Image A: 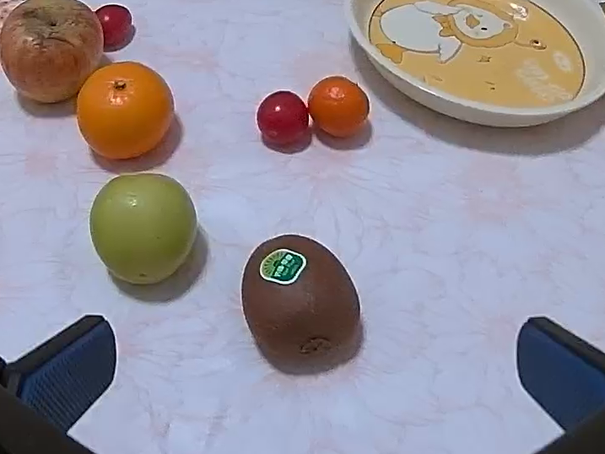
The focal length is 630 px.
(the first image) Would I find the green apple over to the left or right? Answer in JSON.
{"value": "left"}
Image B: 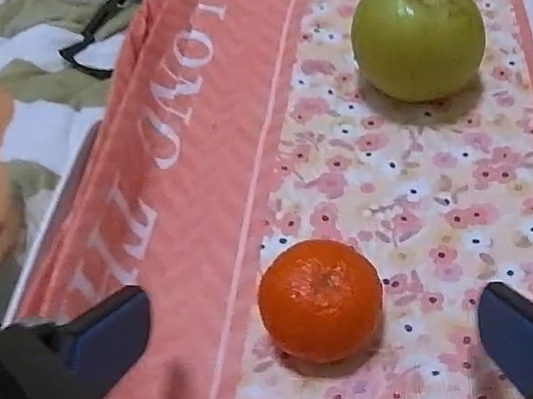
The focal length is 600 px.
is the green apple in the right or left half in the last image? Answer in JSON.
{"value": "right"}
